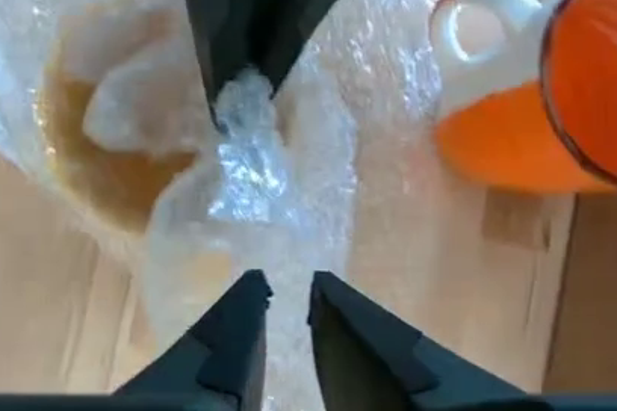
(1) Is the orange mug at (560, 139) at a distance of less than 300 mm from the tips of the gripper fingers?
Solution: yes
